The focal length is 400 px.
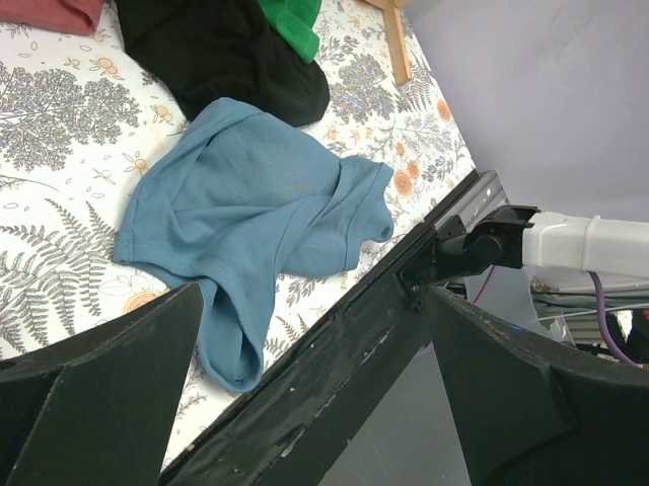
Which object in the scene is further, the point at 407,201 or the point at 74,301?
the point at 407,201

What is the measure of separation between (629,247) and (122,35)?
0.54 meters

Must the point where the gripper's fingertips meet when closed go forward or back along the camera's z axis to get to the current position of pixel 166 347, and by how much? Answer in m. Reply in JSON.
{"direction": "back", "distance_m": 0.033}

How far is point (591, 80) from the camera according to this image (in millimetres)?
608

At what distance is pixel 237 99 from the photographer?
40.4 cm

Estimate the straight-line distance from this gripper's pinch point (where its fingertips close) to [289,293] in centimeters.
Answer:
28.7

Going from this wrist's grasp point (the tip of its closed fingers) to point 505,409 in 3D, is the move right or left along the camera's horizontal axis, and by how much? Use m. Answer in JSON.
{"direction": "right", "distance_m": 0.044}

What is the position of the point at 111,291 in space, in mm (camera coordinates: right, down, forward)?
(-168, 36, 323)

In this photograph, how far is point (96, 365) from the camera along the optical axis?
0.08 metres

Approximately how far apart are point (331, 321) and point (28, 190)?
0.32 m

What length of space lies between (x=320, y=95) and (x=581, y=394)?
48.2 centimetres

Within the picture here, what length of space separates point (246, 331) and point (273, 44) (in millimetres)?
303

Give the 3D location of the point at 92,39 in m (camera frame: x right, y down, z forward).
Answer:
(-0.199, -0.184, 0.350)

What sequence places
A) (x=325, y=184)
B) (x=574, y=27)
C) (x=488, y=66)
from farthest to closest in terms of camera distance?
(x=488, y=66), (x=574, y=27), (x=325, y=184)

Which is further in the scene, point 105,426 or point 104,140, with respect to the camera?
point 104,140

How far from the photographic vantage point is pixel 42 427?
6.5cm

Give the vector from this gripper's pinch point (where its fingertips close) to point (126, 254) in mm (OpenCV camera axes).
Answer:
(-155, -11, 176)

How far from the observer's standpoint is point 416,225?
23.68 inches

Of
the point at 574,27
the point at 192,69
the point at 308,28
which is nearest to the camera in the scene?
the point at 192,69

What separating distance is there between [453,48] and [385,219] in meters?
0.43

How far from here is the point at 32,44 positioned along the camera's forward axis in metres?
0.32

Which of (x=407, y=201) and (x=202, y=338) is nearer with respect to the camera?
(x=202, y=338)

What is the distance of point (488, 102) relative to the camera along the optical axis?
0.72 metres

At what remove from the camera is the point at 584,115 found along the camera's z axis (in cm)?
63.8

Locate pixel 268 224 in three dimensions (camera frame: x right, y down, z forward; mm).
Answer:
(-46, -21, 379)

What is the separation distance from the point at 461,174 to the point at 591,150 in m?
0.21

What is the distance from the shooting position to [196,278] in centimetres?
34.7
